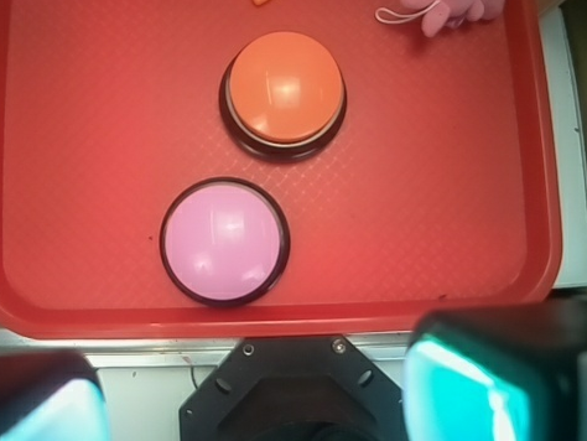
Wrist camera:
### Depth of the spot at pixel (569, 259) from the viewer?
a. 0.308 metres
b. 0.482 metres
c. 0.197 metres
a. 0.308 metres

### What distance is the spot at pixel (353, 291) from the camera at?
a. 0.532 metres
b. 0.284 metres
b. 0.284 metres

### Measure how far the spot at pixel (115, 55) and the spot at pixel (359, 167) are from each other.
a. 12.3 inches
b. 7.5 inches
b. 7.5 inches

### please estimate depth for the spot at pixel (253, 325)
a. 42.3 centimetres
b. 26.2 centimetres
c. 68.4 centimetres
b. 26.2 centimetres

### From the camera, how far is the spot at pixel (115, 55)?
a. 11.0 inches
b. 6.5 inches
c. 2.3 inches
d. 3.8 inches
a. 11.0 inches

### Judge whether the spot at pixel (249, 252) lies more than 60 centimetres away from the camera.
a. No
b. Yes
a. No

